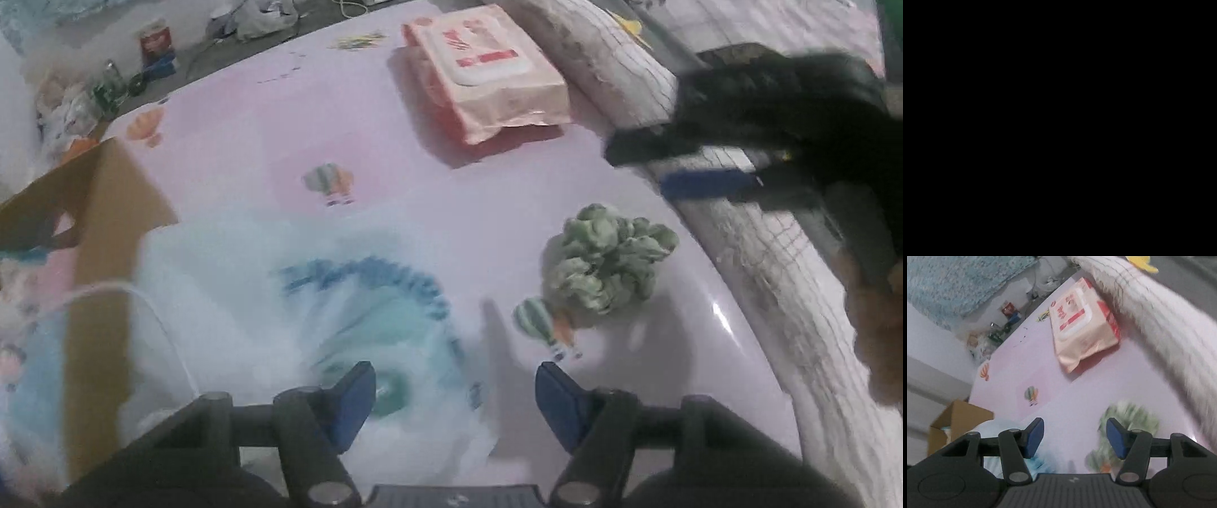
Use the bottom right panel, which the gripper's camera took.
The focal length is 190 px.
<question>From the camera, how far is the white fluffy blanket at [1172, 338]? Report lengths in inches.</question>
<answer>Depth: 7.0 in.</answer>
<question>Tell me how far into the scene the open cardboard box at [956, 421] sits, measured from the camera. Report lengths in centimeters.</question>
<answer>37.9 cm.</answer>
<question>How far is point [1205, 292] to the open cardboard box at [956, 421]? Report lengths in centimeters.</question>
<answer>They're about 52.0 cm apart.</answer>
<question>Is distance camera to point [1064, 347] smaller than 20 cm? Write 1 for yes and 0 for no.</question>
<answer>0</answer>
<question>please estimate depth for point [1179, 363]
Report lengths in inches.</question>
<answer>About 7.0 in from the camera.</answer>
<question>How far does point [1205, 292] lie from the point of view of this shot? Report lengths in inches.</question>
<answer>Roughly 6.5 in.</answer>
